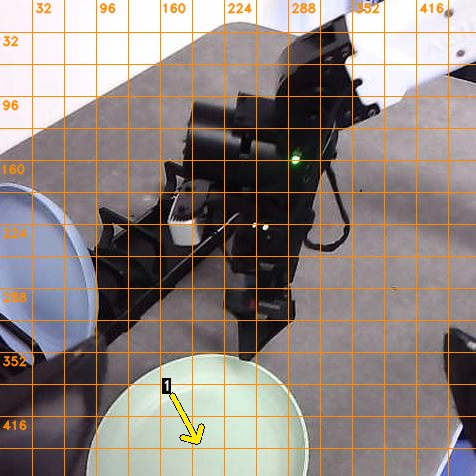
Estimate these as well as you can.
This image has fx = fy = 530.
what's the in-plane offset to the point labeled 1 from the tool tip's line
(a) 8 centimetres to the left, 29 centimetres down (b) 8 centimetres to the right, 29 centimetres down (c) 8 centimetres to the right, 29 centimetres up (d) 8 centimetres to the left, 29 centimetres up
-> (a)
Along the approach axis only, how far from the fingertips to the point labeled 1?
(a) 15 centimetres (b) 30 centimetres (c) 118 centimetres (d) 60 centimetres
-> (b)
